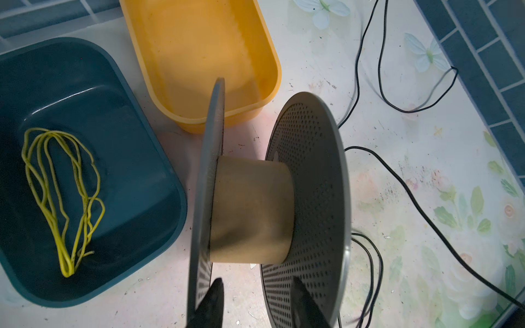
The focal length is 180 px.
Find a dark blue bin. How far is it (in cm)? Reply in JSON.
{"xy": [113, 142], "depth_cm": 25.1}
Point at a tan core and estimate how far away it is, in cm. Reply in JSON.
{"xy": [249, 210], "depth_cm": 13.2}
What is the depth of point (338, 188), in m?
0.087
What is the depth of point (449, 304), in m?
0.312
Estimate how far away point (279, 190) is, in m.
0.138
